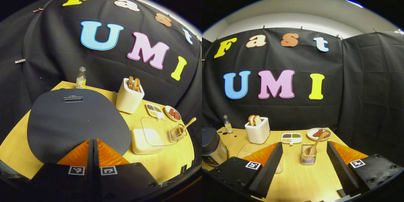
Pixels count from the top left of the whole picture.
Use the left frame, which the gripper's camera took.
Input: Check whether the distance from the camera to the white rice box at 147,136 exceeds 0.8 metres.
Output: no
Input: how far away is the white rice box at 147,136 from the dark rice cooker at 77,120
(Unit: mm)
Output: About 376 millimetres apart.
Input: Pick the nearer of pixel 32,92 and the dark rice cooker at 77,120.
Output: The nearer one is the dark rice cooker at 77,120.
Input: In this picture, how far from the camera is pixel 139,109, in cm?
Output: Roughly 61.6 centimetres.
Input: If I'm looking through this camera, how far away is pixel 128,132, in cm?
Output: The depth is 18.7 centimetres.
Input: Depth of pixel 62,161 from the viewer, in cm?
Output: 7.5 centimetres, roughly.
